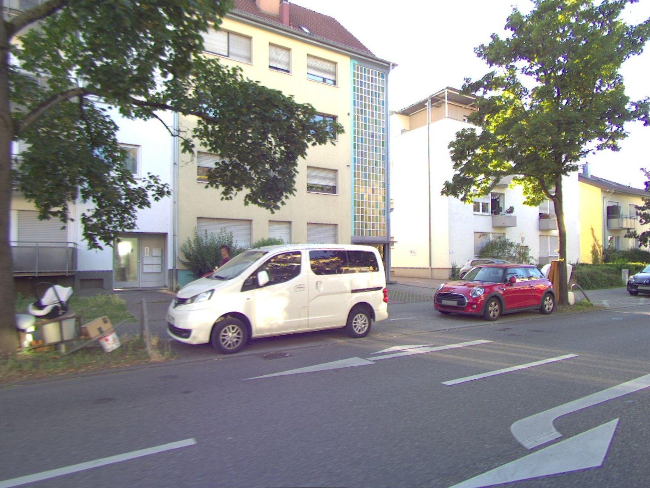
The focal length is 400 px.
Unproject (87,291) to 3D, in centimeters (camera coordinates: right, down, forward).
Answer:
(-903, 172, 1490)

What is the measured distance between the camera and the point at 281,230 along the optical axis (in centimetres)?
1952

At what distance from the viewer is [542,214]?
1251 inches

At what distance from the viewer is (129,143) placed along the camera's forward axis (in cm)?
1594

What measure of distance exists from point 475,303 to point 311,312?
5009 mm

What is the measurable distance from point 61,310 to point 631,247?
42.5 meters

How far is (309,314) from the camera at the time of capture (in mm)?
7484

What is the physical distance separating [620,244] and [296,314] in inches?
1736

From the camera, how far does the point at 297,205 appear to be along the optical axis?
19792mm

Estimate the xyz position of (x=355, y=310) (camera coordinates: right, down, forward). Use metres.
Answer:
(0.59, 1.25, 7.92)

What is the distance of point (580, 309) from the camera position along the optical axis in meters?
12.1

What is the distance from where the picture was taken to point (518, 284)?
442 inches

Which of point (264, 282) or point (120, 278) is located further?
point (120, 278)

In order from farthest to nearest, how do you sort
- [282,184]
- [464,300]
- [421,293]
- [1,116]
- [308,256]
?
[421,293] > [464,300] > [282,184] > [308,256] > [1,116]

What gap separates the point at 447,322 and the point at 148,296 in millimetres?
9818

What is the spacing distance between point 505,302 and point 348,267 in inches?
212

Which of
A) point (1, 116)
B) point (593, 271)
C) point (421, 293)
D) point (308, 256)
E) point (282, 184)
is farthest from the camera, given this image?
point (593, 271)

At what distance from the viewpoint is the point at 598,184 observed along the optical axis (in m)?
37.2

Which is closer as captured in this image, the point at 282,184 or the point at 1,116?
the point at 1,116

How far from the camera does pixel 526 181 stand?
53.1 ft

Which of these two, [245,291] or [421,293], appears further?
[421,293]

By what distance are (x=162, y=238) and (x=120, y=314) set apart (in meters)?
7.94

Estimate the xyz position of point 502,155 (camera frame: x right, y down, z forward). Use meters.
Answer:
(5.97, -2.84, 13.65)
